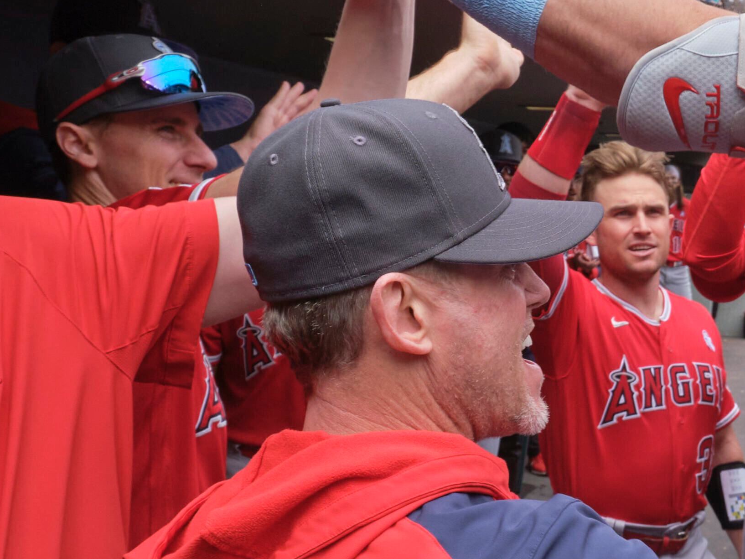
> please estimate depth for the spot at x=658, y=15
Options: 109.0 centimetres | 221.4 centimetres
109.0 centimetres
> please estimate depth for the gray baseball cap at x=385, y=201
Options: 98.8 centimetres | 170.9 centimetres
98.8 centimetres
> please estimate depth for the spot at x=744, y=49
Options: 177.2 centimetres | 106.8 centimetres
106.8 centimetres
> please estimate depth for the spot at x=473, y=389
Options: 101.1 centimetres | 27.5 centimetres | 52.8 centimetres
101.1 centimetres
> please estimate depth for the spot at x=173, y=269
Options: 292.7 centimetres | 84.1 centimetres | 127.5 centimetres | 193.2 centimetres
127.5 centimetres
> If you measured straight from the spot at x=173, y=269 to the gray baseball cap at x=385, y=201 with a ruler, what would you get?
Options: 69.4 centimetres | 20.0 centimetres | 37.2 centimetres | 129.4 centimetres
37.2 centimetres
